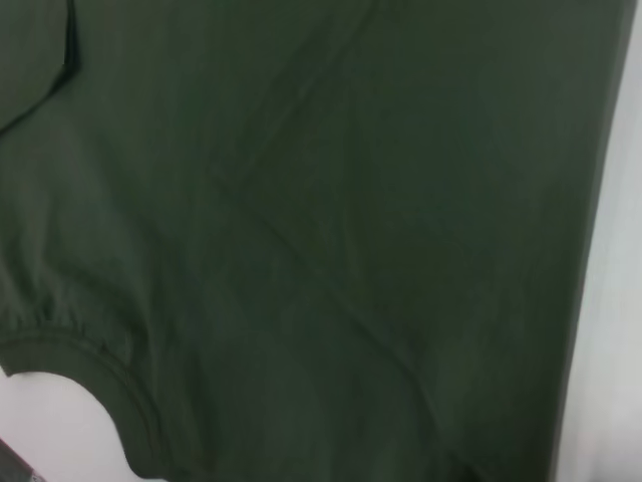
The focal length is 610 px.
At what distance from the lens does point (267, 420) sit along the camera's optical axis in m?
0.264

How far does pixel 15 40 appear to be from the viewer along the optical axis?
16.51 inches

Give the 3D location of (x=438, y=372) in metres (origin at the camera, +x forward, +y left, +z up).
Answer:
(0.222, -0.041, -0.047)

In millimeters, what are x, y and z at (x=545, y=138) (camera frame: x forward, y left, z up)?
(209, -75, 36)

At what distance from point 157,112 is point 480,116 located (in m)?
0.184

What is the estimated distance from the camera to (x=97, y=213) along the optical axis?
1.146 ft

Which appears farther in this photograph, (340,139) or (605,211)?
(340,139)

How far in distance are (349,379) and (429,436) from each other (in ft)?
0.127

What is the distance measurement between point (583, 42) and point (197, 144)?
18.5cm

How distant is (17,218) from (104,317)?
0.376 ft

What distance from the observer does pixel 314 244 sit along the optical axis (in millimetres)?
259

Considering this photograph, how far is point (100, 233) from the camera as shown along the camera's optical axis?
0.345 meters

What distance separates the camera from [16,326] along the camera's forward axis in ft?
1.236

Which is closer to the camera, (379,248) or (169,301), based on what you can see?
(379,248)

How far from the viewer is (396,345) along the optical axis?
0.232 meters

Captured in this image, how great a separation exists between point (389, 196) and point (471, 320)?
0.192 feet

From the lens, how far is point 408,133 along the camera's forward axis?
0.240 metres

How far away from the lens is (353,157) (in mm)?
254

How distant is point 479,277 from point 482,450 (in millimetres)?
60

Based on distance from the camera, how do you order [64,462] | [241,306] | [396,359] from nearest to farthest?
[396,359]
[241,306]
[64,462]

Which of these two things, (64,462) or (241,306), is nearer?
(241,306)

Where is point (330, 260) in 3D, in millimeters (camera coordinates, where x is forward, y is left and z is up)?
(254, -1, -8)

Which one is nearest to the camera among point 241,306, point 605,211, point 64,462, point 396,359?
point 605,211
